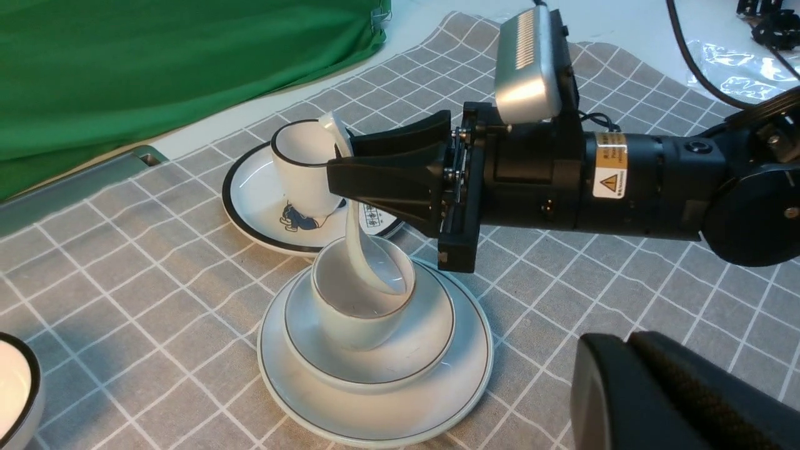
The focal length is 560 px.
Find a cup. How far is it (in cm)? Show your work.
Position in the image: (304, 142)
Endpoints: (299, 121), (314, 217)
Span in the image = sqrt((314 - 299)^2 + (217 - 121)^2) = 97 px
True span ≈ 9.2 cm
Distance = focal length * true span / span in the image = 560 * 9.2 / 97 = 53.1 cm
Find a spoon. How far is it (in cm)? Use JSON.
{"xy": [370, 260], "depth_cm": 40.2}
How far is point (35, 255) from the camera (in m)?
0.496
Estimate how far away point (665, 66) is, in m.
0.878
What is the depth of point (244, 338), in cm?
45.0
